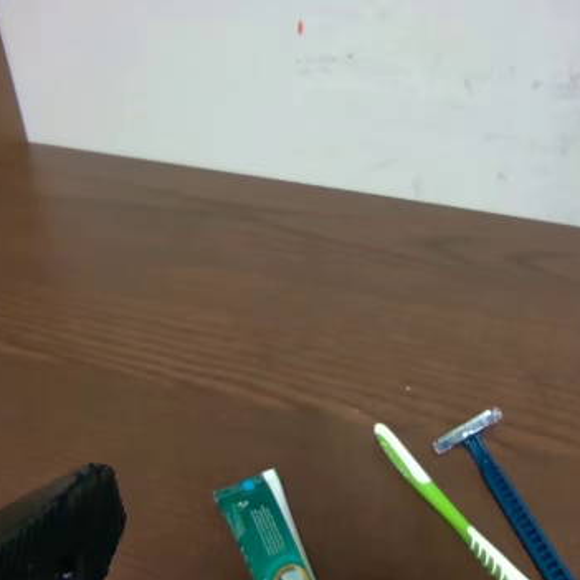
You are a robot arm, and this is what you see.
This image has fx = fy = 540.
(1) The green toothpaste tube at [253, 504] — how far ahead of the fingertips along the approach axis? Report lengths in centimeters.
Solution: 12.1 centimeters
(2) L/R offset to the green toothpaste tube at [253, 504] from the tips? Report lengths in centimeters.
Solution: 5.3 centimeters to the left
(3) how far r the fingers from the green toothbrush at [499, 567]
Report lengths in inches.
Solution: 7.4 inches
